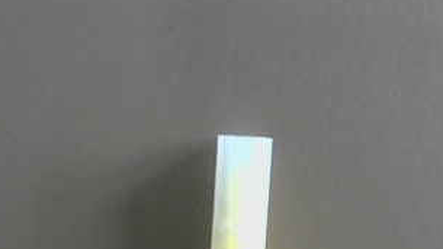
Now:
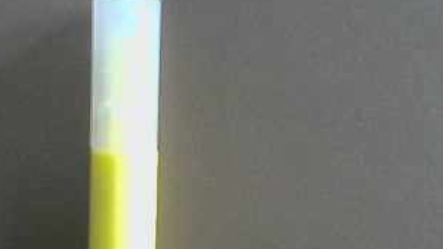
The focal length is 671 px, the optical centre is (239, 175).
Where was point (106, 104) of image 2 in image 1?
[229, 224]
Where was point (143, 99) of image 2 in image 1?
[258, 220]
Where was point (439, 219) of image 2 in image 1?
out of view
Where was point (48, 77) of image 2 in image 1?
[175, 196]
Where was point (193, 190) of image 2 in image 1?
out of view
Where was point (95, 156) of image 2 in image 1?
out of view
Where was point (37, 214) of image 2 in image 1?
out of view
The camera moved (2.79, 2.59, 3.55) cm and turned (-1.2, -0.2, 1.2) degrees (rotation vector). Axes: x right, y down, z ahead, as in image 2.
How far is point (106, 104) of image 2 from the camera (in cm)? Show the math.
Match in image 1: (229, 224)
Lens distortion: small
Without the rotation = (229, 224) rotated by (1.2, 0.2, -1.2) degrees = (232, 210)
Disparity in x = 232 - 106 = 126 px
Pixels from centre = 232 - 239 = -7 px
Depth = (focal length * move right - pixels from centre * move ahead) / disparity = (671 * 2.79 - (-7) * 3.55) / 126 = (1872.09 - (-24.85)) / 126 = 1896.94 / 126 = 15.1 cm
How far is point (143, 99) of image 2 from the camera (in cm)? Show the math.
Match in image 1: (258, 220)
Lens distortion: small
Without the rotation = (258, 220) rotated by (1.2, 0.2, -1.2) degrees = (261, 205)
Disparity in x = 261 - 143 = 118 px
Pixels from centre = 261 - 239 = 22 px
Depth = (focal length * move right - pixels from centre * move ahead) / disparity = (671 * 2.79 - 22 * 3.55) / 118 = (1872.09 - 78.1) / 118 = 1793.99 / 118 = 15.2 cm
